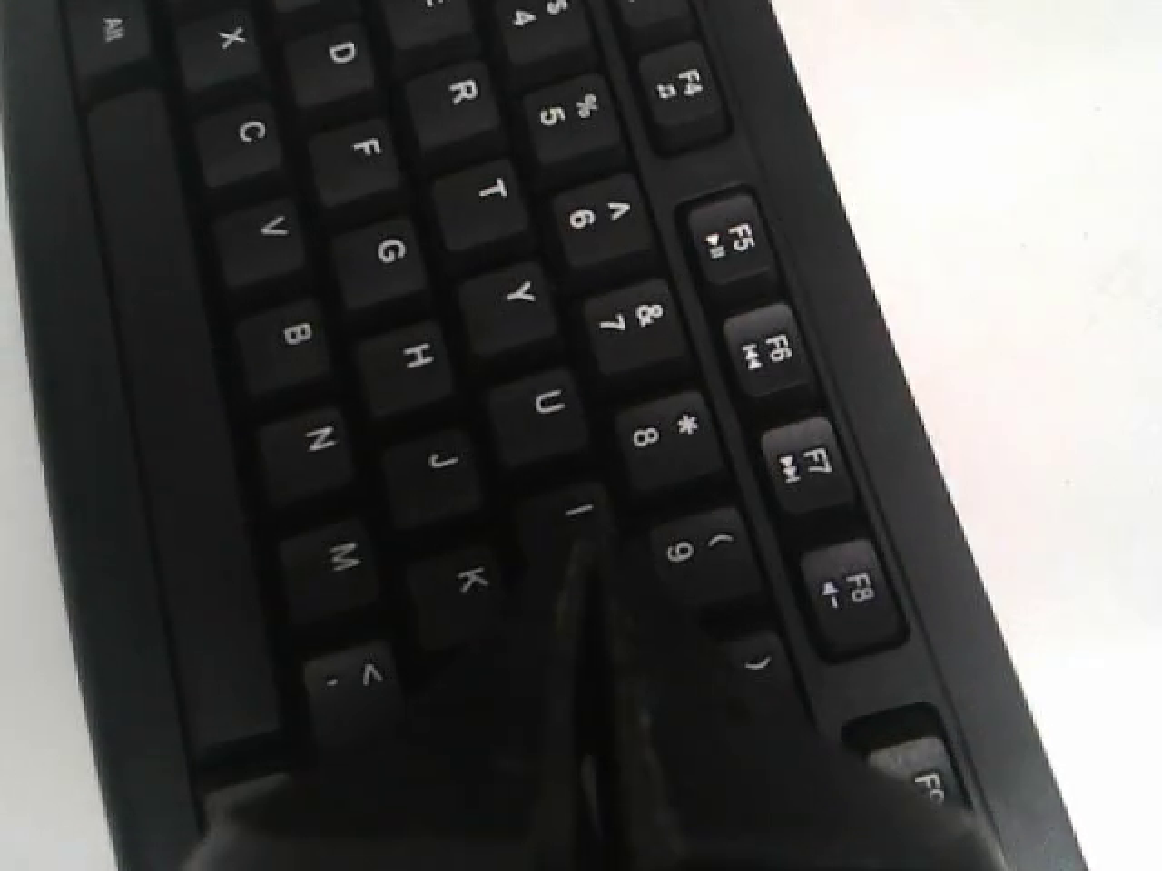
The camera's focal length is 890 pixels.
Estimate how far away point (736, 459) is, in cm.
14.1
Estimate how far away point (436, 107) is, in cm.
15.6
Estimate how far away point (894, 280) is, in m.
0.17
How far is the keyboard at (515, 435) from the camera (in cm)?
15.0
